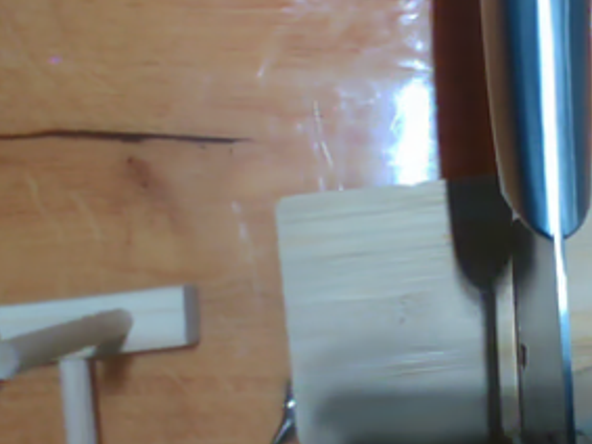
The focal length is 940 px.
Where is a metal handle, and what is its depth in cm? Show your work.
Pixel: (542, 170)
Endpoints: (486, 48), (588, 44)
Span in pixels = sqrt((588 - 486)^2 + (48 - 44)^2) = 102 px
Real span: about 1.9 cm
Depth = focal length * real span / span in pixels = 940 * 1.9 / 102 = 17.5 cm
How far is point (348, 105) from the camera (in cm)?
32.6
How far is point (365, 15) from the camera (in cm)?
32.7
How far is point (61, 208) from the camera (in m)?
0.324
